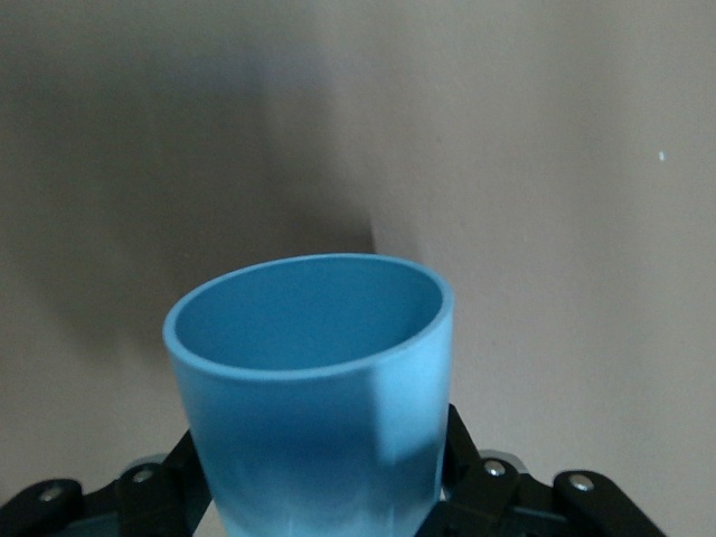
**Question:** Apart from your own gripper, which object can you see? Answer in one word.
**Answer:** Cup

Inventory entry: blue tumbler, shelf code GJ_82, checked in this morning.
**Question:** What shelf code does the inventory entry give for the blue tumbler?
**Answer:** The shelf code for the blue tumbler is GJ_82.

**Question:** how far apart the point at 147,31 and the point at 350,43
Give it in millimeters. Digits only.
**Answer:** 77

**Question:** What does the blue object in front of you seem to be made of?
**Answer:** It seems to be made of plastic.

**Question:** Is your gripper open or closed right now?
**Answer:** My gripper is open, with its two black fingers apart on either side of a blue cup.

